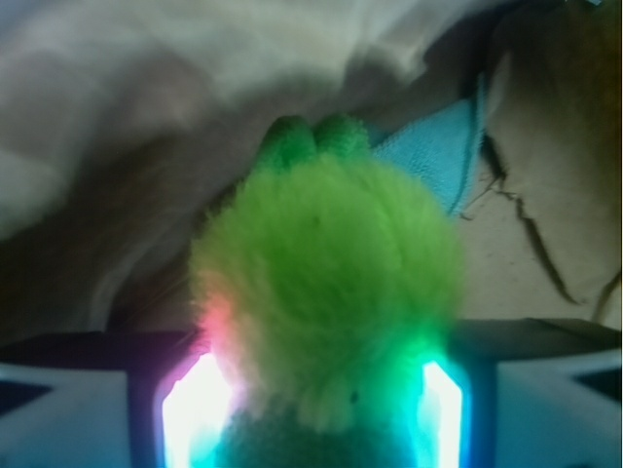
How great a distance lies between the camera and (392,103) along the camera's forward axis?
0.500ft

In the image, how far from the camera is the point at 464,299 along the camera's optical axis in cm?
15.1

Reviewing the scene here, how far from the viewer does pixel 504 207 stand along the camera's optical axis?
0.495 ft

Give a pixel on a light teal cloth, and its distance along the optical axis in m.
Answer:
[438,146], 0.137 m

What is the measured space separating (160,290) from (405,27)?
17.5 cm

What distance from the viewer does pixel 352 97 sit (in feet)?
0.505

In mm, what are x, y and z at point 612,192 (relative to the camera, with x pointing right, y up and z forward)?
(164, 24, 149)

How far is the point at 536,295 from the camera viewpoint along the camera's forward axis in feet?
0.497

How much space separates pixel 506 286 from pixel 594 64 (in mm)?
119

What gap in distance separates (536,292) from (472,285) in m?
0.035

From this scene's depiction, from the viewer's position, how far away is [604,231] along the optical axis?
0.150 meters

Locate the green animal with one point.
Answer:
(326, 283)

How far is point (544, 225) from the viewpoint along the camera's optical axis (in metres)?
0.150

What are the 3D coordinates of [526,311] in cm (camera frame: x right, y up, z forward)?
(11.4, -3.6, 15.2)

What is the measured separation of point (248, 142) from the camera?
0.155 meters

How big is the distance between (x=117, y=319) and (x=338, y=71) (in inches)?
6.34
